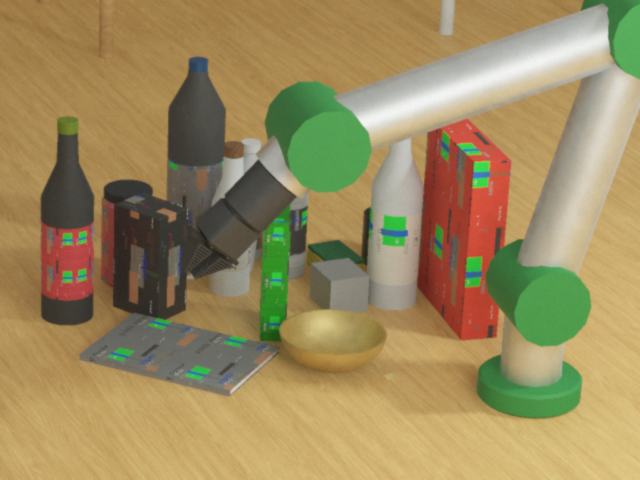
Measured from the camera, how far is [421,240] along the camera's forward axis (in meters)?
3.436

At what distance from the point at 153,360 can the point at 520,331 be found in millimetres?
520

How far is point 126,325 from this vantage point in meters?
3.276

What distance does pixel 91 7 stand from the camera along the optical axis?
4.735 m

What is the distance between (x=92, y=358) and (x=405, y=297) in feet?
1.636

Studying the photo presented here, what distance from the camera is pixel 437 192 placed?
3.352m

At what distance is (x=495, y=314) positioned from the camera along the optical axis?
3301mm

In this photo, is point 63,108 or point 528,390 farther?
point 63,108

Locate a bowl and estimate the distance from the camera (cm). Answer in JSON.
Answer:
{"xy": [332, 339], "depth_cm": 325.6}

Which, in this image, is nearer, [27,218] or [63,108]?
[27,218]

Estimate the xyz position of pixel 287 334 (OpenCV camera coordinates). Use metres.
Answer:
(-0.046, 0.133, 3.220)

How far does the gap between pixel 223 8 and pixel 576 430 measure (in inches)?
76.66

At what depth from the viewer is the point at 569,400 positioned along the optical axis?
3.089 meters

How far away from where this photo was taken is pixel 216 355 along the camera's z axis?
3.197 meters

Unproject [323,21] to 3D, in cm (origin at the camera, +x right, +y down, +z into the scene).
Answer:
(0.7, -45.2, 471.9)

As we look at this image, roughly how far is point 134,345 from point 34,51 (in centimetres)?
136.9

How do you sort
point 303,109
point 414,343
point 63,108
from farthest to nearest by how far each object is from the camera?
point 63,108
point 414,343
point 303,109

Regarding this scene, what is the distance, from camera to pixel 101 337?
3.235 m
